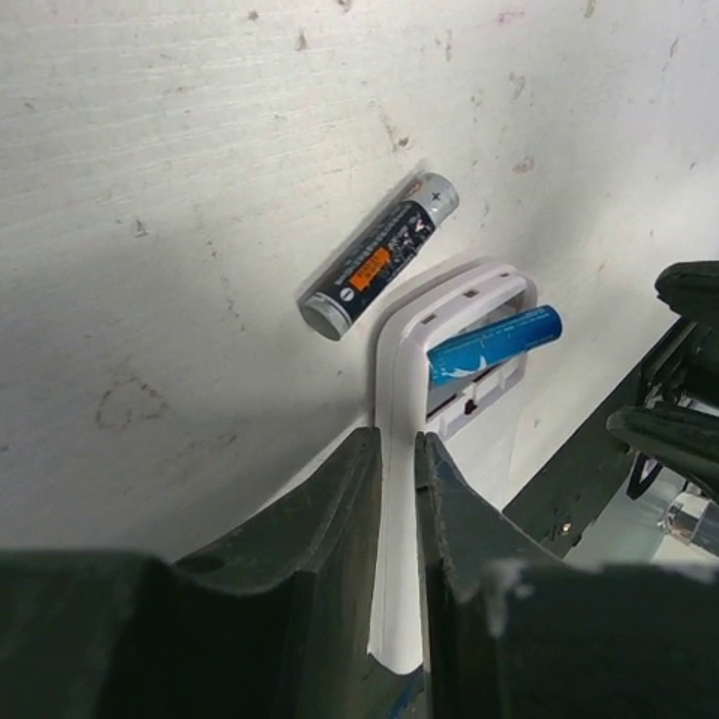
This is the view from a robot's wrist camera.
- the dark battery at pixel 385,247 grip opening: 1.1 centimeters
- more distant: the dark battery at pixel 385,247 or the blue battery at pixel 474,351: The blue battery
